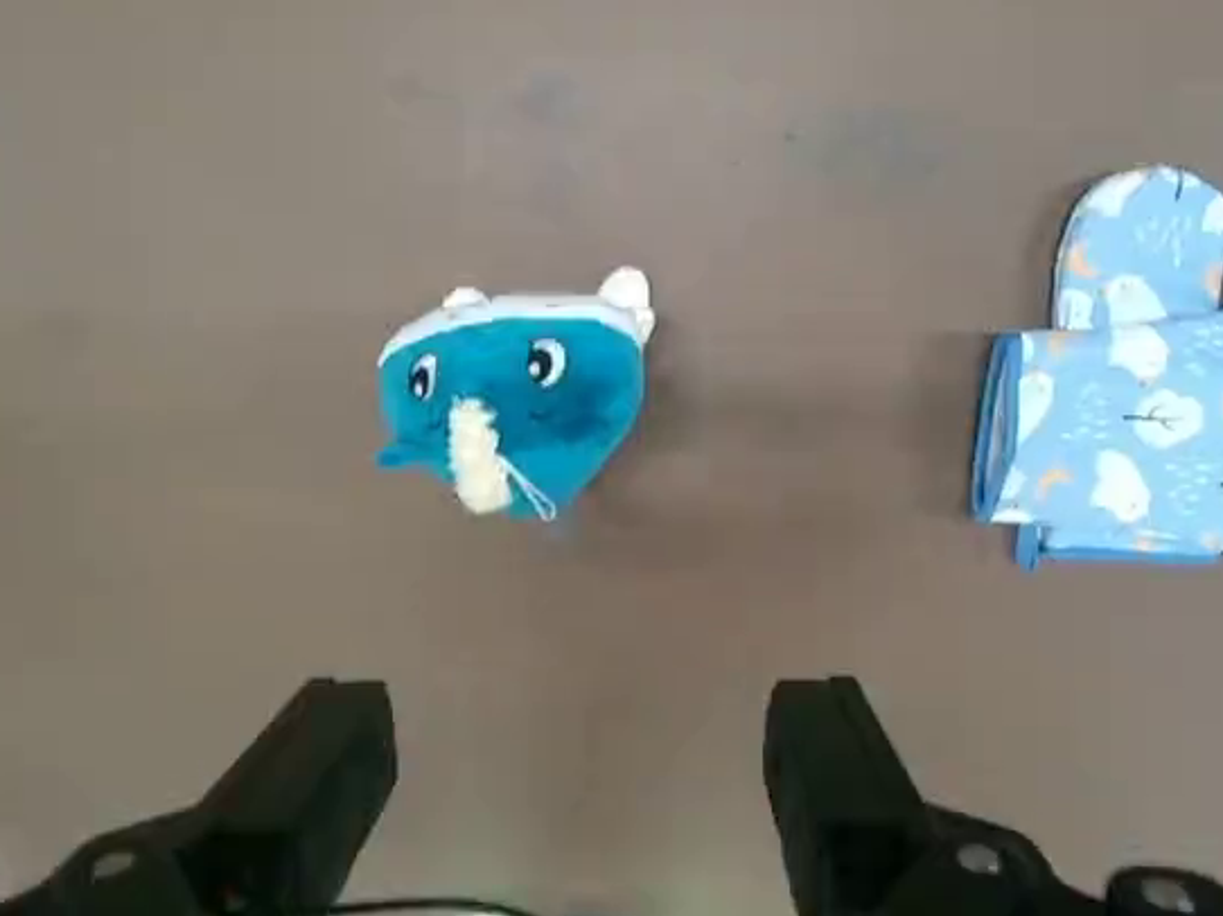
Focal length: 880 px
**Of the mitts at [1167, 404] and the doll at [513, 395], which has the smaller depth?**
Pretty sure it's the doll.

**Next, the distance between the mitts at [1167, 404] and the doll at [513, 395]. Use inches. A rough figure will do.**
It's about 17 in.

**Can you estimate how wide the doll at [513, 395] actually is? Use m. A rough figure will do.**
My estimate is 0.13 m.

